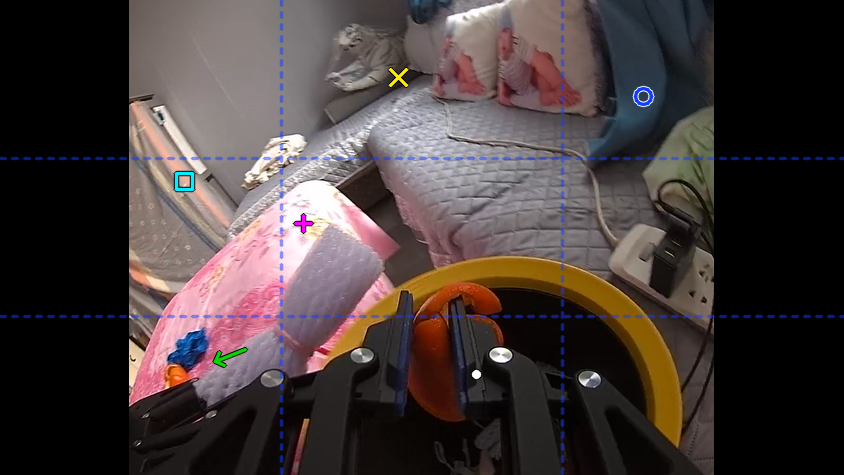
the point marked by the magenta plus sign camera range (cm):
51
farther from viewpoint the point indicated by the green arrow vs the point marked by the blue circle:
point marked by the blue circle
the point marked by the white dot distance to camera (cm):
7
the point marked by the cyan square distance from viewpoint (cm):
150
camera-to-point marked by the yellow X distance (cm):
185
